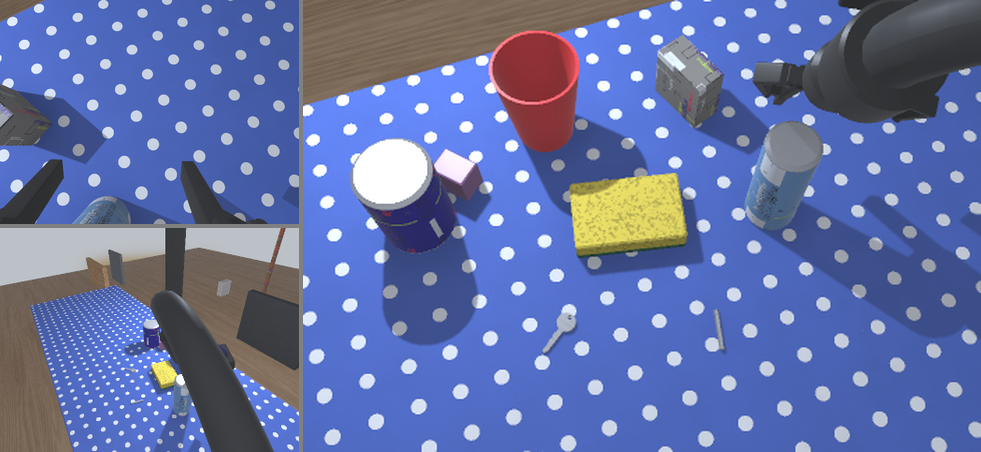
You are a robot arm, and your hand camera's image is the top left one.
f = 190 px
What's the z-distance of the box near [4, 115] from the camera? 159 millimetres.
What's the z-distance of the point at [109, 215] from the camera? 163 millimetres.
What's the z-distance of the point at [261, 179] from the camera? 228 millimetres.
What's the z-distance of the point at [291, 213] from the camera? 222 millimetres.
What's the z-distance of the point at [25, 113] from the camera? 186 millimetres.
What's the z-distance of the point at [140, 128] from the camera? 233 millimetres.
